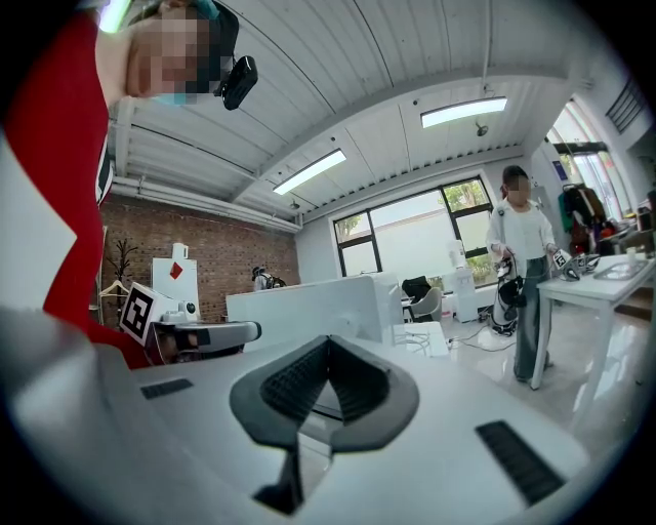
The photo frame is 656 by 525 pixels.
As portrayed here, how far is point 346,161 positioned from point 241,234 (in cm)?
224.6

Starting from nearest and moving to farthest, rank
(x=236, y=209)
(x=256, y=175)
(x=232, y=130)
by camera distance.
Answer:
(x=232, y=130), (x=256, y=175), (x=236, y=209)

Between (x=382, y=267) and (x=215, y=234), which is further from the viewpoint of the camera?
(x=382, y=267)

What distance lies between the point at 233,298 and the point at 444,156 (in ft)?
11.22

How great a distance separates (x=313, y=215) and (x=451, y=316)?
3.53 m

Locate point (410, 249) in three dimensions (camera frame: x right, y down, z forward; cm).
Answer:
(157.2, -21.7, 279.4)

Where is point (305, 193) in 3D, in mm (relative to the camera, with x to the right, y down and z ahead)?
(-446, -1302, 2826)

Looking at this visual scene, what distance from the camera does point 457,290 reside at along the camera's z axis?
1961 millimetres

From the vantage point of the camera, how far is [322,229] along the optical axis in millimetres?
3561

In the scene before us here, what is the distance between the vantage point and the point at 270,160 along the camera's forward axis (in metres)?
1.82

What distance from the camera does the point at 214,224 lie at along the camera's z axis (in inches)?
88.35

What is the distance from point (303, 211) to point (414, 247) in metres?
2.54

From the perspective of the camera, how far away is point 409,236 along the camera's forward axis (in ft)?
9.24

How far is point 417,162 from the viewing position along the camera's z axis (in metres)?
2.23

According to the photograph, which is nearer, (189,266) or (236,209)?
(189,266)

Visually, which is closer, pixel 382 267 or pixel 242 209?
pixel 242 209

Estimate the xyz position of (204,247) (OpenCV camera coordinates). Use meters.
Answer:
(-1.948, -0.208, 2.040)

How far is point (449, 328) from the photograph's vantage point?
184.0 centimetres

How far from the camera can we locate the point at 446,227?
8.083 feet

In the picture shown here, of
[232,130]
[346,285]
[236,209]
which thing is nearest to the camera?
[346,285]

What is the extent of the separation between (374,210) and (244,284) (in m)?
2.97

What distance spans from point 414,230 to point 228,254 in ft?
11.30

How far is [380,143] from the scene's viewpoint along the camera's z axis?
181.4 centimetres
